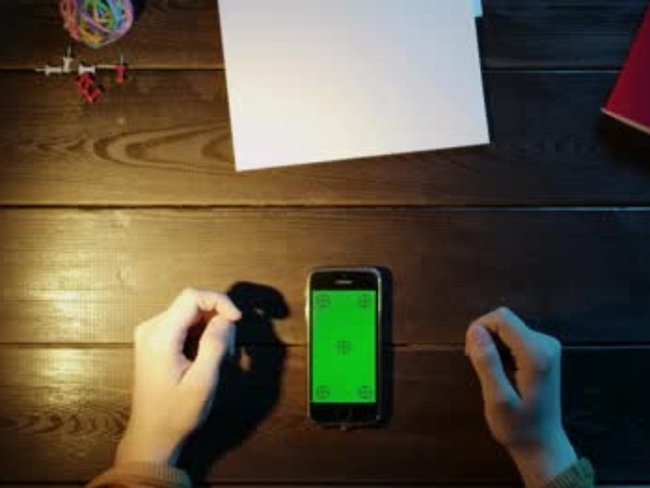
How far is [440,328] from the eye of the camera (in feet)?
2.78

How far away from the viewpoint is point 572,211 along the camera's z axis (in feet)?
2.78

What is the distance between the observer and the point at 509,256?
85 centimetres

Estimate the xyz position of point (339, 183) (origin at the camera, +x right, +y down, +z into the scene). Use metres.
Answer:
(0.02, -0.06, 0.84)

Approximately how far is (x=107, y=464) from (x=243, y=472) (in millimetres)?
145

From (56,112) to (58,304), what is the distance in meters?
0.20

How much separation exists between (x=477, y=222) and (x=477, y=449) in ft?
0.79

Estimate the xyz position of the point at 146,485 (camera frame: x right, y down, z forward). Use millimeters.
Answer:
(-168, 227, 743)

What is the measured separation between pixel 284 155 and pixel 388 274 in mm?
169

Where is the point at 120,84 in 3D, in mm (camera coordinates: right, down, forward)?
(-219, -171, 837)

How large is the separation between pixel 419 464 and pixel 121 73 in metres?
0.52

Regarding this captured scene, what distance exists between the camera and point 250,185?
0.84 m

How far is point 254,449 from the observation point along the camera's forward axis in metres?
0.84

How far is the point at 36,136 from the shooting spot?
2.73 feet

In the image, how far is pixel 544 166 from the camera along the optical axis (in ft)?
2.78

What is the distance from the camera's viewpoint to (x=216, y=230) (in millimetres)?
839

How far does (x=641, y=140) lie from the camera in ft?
2.79

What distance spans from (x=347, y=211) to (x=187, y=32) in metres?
0.26
